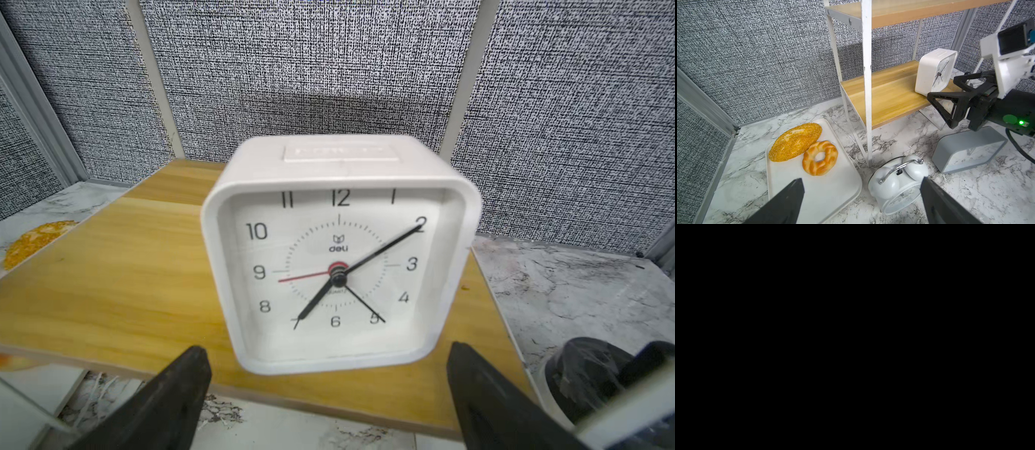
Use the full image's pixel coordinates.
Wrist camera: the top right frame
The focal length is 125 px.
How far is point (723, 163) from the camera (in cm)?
39.6
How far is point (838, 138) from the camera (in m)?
0.43
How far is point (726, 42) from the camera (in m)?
0.41
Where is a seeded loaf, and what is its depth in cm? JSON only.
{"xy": [794, 142], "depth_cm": 37.5}
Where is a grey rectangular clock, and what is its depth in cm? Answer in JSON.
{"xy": [967, 151], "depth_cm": 27.6}
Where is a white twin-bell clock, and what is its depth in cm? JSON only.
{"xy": [897, 184], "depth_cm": 21.3}
